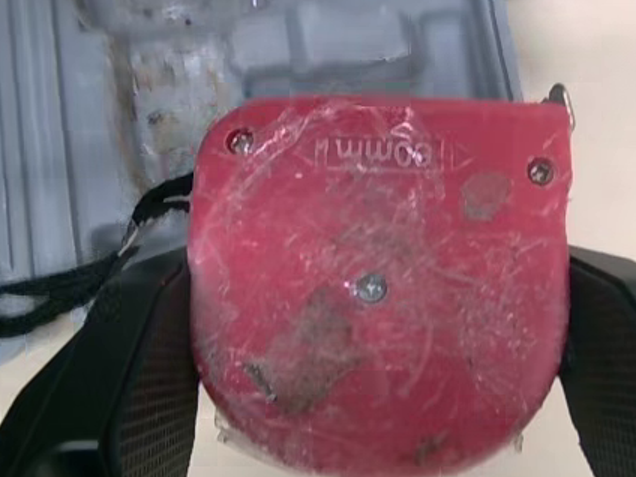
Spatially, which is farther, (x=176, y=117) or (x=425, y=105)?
(x=176, y=117)

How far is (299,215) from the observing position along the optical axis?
3.44 inches

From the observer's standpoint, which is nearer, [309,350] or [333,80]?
[309,350]

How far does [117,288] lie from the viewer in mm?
81

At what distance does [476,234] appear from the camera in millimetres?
86

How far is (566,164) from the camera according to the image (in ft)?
0.285

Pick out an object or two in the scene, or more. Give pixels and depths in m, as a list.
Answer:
- red tape measure (381,294): 0.086 m

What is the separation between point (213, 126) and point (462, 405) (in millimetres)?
55

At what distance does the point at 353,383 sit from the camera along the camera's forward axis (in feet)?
0.281

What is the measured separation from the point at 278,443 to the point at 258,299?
2.1 cm

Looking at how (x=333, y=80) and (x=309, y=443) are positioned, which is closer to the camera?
(x=309, y=443)

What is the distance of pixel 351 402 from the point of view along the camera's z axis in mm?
86

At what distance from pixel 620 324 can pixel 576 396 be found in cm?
1.9

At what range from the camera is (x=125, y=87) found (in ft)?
0.513

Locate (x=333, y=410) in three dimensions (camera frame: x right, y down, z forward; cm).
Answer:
(0.2, 2.4, 8.6)

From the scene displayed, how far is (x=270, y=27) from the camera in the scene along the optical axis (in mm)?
158

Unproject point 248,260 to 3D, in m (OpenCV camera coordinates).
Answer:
(-0.010, 0.003, 0.088)

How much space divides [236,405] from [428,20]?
12.0 centimetres
